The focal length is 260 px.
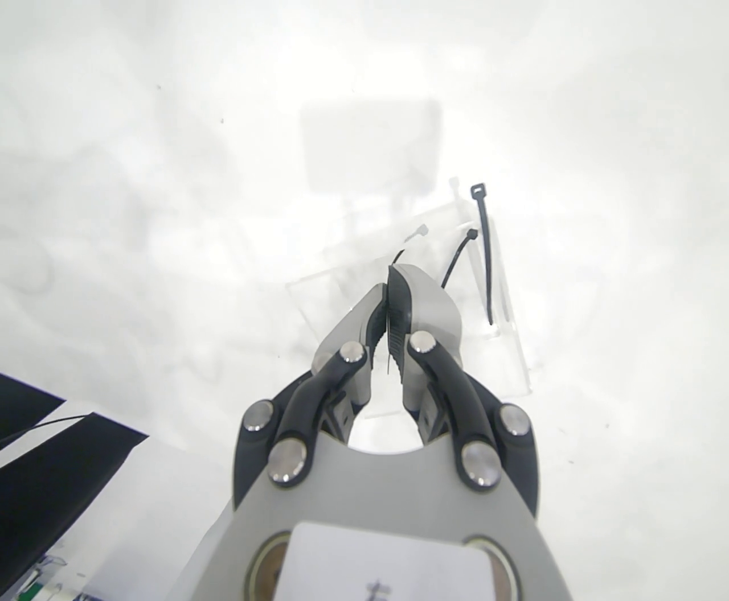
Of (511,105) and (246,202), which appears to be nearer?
(511,105)

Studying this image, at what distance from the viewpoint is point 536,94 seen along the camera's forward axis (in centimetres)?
10.7

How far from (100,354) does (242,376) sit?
0.13 m

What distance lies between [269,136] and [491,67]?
0.11 meters

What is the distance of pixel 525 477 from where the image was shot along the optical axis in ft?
0.20

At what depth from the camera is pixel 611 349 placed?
152 mm

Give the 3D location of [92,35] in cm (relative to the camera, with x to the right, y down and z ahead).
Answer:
(-14.4, -12.1, 12.2)

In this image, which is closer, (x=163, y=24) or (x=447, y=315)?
(x=447, y=315)

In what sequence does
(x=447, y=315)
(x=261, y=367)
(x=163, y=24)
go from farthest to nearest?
1. (x=261, y=367)
2. (x=163, y=24)
3. (x=447, y=315)

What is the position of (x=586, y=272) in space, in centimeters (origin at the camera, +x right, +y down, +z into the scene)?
(10.7, -0.4, 13.5)

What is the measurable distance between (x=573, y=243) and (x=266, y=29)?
175 mm

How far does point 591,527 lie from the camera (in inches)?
9.10

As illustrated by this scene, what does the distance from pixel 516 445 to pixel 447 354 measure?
2.9cm

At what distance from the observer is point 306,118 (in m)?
0.12

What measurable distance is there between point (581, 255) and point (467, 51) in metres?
0.11

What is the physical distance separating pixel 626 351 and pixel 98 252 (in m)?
0.35

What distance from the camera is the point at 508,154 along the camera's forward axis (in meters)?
0.12

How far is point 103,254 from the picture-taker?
176mm

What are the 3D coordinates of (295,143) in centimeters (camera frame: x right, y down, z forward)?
(-4.6, -7.1, 12.9)

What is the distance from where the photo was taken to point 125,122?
137 millimetres

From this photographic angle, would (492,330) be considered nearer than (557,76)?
No

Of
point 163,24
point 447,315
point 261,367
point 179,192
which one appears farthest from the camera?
point 261,367

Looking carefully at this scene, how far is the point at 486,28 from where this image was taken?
101 millimetres
